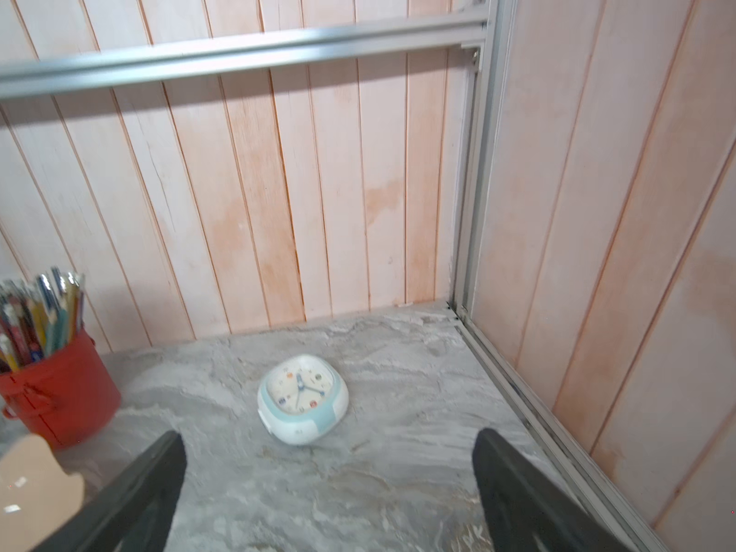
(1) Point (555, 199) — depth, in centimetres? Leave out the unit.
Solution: 38.1
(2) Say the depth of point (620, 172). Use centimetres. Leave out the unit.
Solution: 30.9
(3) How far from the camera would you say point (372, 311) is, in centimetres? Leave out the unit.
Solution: 55.9
